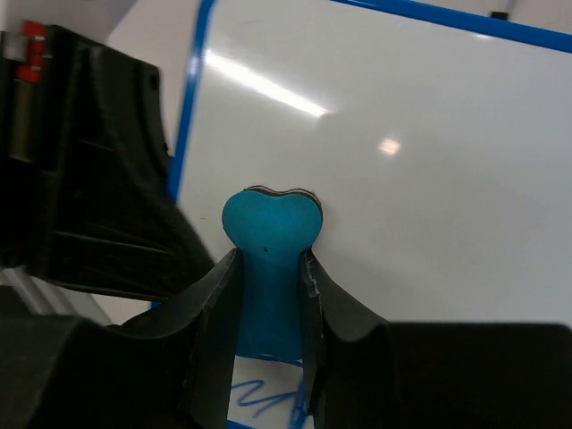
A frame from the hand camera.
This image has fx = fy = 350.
depth from camera for the spot at (201, 316)
a. 8.1 cm b. 14.2 cm c. 4.6 cm d. 25.1 cm
a
Is the spot at (27, 140) or is the spot at (214, 187) the farther one from the camera?
a. the spot at (214, 187) b. the spot at (27, 140)
a
What's the range from the camera to the spot at (19, 326)?
a. 1.8 cm b. 3.4 cm
b
What's the 3D distance the spot at (115, 189) to the spot at (19, 326)?
a. 7.2 cm b. 12.4 cm
b
Please tell me the depth of the spot at (115, 189) as seen from the camera.
a. 1.5 cm b. 6.9 cm c. 14.7 cm d. 3.2 cm
c
